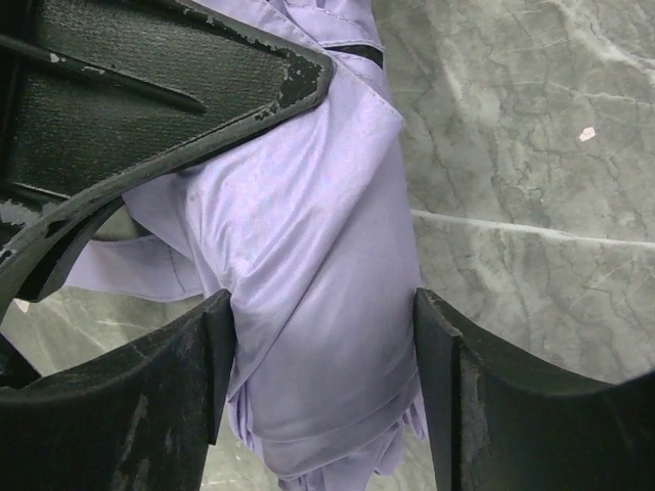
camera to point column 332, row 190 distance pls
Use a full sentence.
Measured from the camera, point column 332, row 190 is 4.7 in away.
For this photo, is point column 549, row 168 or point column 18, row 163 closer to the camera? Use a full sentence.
Of the two, point column 549, row 168 and point column 18, row 163, the one nearest the camera is point column 18, row 163.
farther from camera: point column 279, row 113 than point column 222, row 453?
no
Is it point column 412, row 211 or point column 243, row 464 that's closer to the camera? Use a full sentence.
When point column 412, row 211 and point column 243, row 464 are compared by distance to the camera, the closer is point column 412, row 211.
